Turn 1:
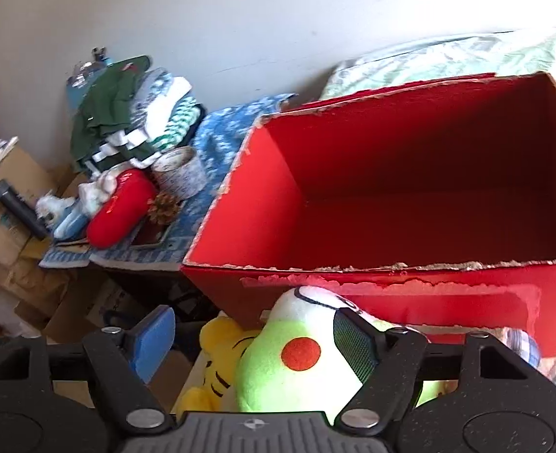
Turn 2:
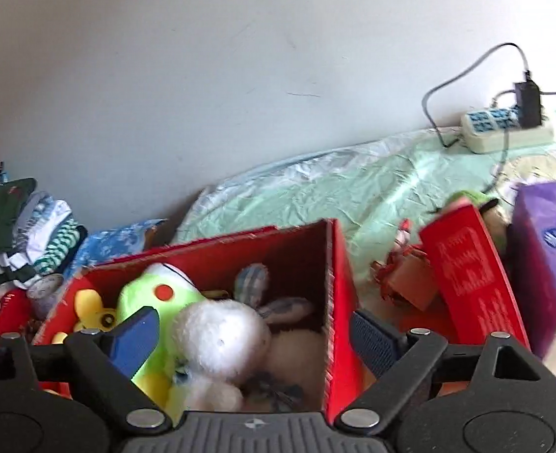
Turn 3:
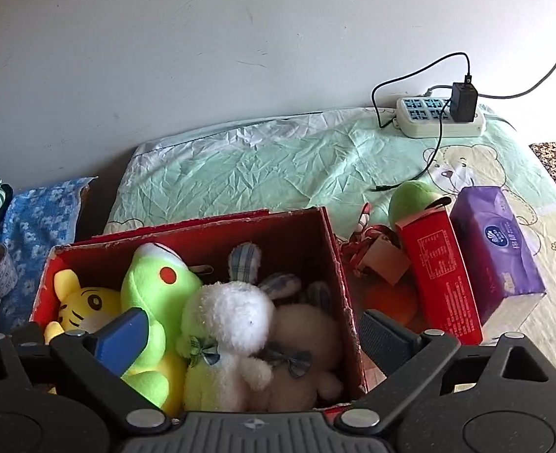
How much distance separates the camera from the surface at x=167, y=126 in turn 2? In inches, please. 26.6
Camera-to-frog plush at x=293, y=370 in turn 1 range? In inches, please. 6.4
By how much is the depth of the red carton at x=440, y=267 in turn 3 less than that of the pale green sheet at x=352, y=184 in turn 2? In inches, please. 10.8
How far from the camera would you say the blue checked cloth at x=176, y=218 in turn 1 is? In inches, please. 21.9
